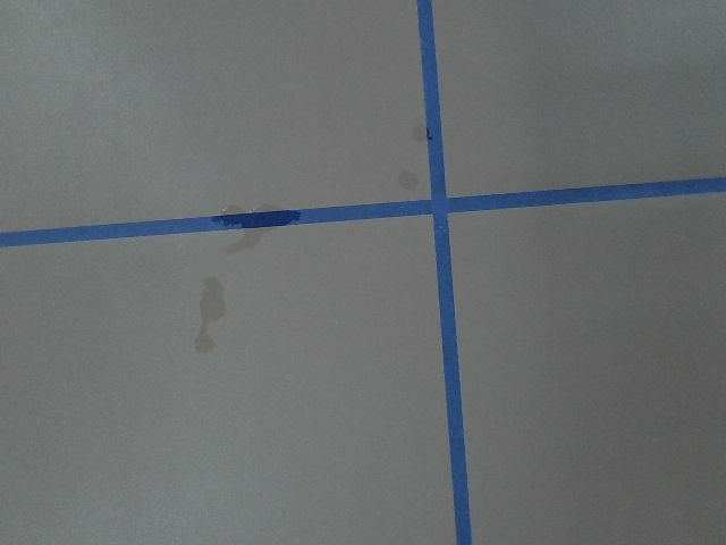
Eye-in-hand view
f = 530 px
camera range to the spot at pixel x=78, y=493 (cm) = 36.3
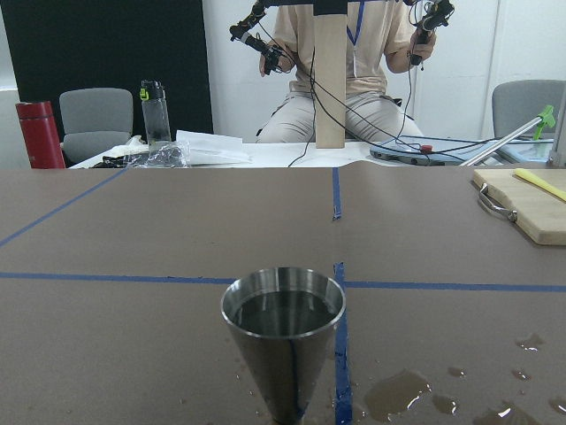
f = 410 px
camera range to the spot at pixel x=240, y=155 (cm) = 122.4
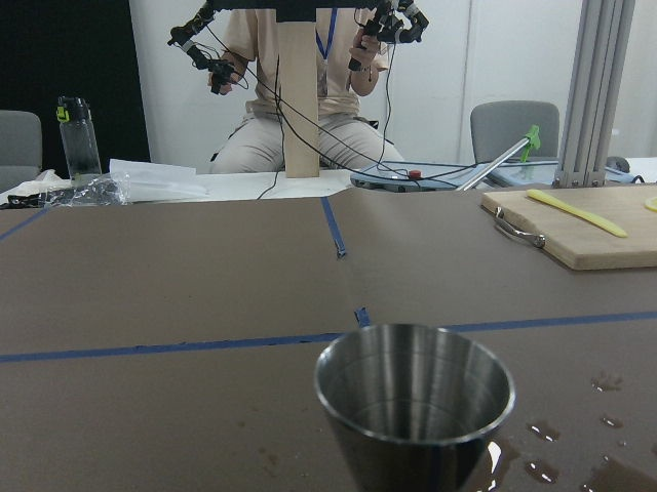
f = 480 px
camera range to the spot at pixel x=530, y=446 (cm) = 24.8
